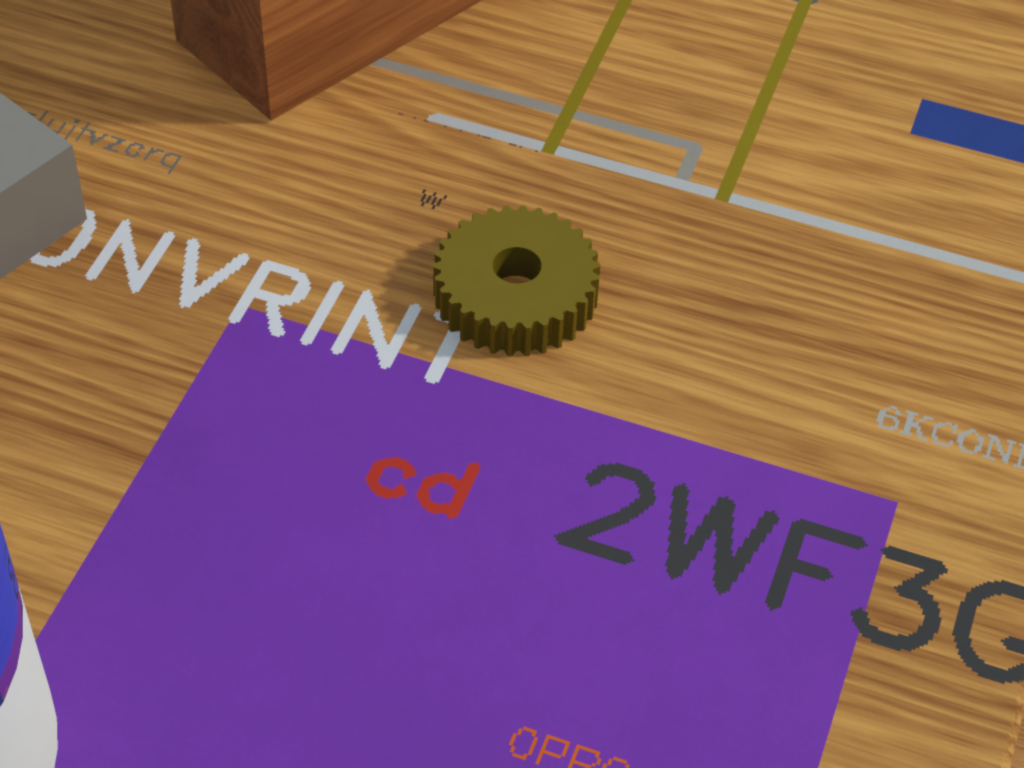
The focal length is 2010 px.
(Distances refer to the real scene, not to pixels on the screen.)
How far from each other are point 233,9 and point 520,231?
88 mm

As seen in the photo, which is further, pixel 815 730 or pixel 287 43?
pixel 287 43

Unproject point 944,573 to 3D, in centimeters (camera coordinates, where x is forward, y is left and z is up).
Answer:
(41.1, -8.9, -3.9)

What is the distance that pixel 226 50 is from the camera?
48.7 cm

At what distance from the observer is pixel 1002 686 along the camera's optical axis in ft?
1.293

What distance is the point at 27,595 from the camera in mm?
402

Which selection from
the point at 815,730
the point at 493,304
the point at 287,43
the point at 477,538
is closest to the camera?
the point at 815,730

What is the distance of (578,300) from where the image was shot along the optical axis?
1.452 feet

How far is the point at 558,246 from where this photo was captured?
0.453 metres

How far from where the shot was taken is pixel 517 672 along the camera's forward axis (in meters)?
0.393

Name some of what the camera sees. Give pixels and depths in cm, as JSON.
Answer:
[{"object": "gear", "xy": [516, 305], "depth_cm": 44.1}]

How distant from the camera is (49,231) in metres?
0.460

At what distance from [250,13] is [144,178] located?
0.047 metres

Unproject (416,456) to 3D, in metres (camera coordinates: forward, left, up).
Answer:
(0.426, 0.020, -0.015)

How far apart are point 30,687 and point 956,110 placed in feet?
0.890

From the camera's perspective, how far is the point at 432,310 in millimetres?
453

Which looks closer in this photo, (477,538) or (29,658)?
(29,658)

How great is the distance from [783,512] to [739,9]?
6.32 inches
